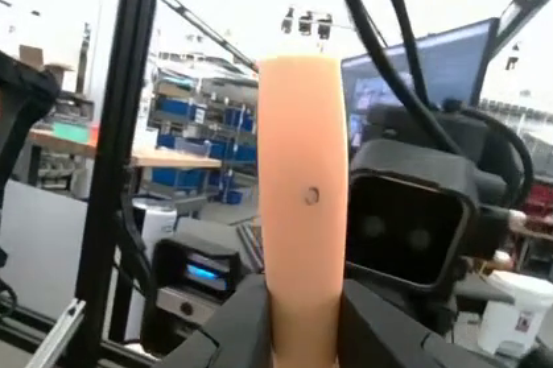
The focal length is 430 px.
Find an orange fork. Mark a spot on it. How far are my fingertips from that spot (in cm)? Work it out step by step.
Where the fingertips would meet: pixel (303, 296), depth ≈ 10.9 cm
Orange fork: pixel (302, 209), depth ≈ 9.2 cm
Ahead = object depth - fingertip depth = 9.2 - 10.9 = -1.7 cm
Right of the fingertips ≈ -0.2 cm
Down from the fingertips ≈ -2.2 cm
Straight-line distance = √(ahead² + right² + down²) = √((-1.7)² + (-0.2)² + (-2.2)²) = 2.8 cm
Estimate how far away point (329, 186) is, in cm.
9.2
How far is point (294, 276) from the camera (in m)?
0.095
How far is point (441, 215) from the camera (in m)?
0.156
